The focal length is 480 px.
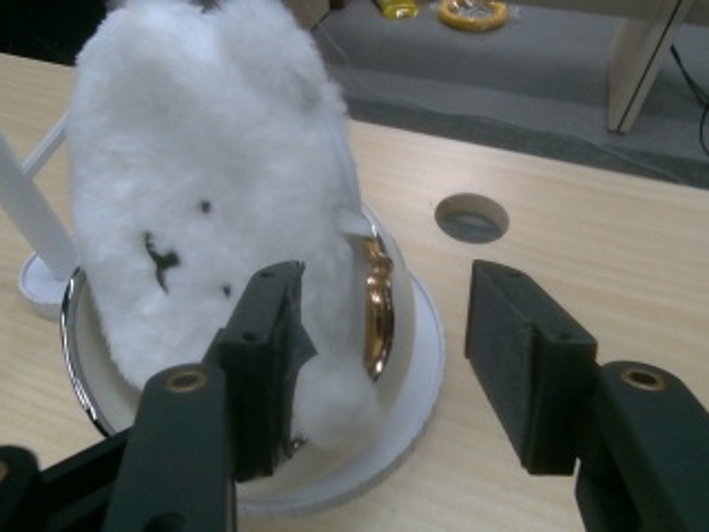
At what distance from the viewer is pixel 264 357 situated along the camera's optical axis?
7.2 cm

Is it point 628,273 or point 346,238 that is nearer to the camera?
point 346,238

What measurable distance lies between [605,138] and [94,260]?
1629mm

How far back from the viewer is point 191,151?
0.140m

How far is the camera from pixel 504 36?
193.7 centimetres

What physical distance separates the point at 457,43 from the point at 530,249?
1.838 metres

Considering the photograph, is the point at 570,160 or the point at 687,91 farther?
the point at 687,91

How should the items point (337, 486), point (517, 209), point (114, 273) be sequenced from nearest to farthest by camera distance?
point (114, 273) < point (337, 486) < point (517, 209)

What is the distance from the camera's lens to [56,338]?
0.270 meters

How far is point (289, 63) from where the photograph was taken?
0.403ft

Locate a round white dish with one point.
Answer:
[406, 366]

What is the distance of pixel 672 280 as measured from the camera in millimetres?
297

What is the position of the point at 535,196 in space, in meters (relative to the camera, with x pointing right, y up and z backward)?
(0.129, 0.050, -0.346)

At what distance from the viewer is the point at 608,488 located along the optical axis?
2.65 inches

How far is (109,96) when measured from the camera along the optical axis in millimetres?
146

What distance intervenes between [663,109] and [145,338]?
185.7 cm

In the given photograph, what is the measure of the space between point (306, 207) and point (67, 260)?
0.706ft

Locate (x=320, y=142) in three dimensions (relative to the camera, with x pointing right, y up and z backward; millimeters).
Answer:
(-9, 32, -127)
